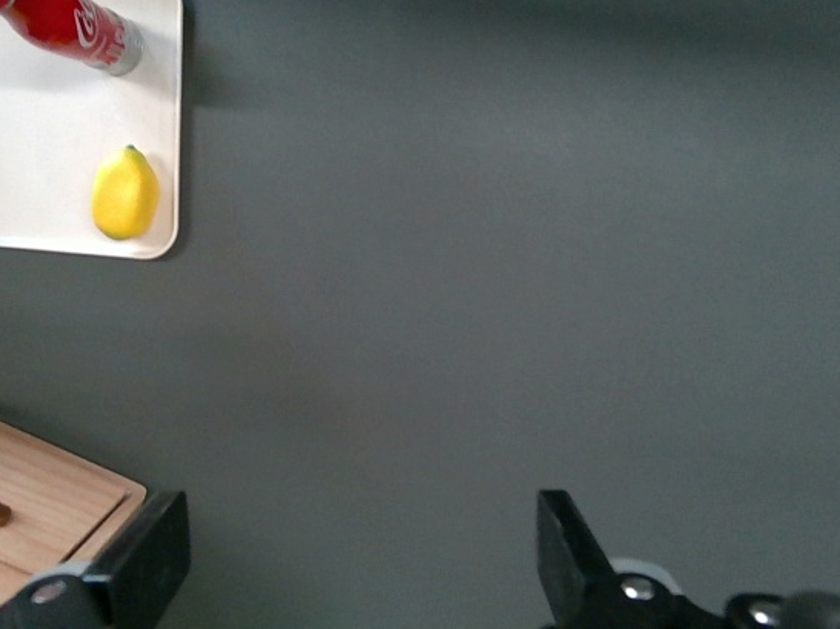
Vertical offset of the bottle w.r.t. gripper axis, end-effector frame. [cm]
up: 22.2
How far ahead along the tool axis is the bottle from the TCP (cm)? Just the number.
29.2
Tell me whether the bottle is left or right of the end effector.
left
